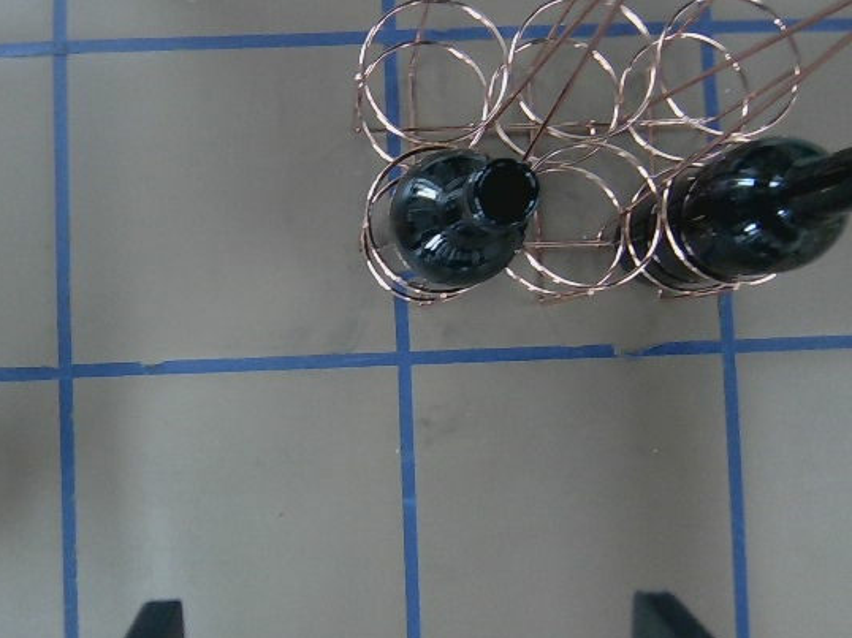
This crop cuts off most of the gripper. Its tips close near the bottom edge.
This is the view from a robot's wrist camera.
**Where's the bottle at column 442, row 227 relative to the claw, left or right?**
right

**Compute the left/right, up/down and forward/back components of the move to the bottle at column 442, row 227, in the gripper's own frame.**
right by 1.3 inches, up by 3.6 inches and forward by 8.1 inches

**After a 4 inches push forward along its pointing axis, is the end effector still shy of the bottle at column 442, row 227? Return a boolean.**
true

